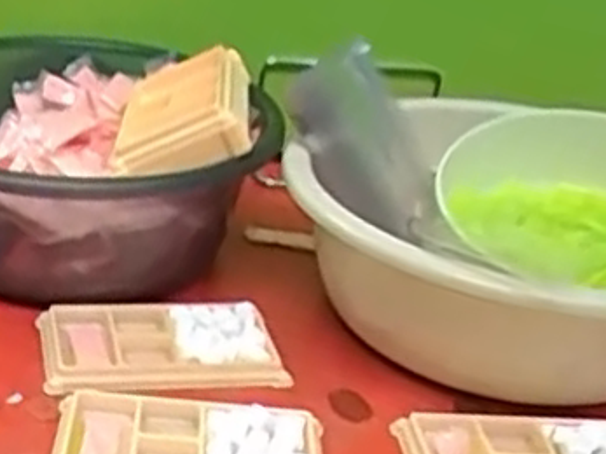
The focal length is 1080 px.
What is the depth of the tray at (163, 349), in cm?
61.8
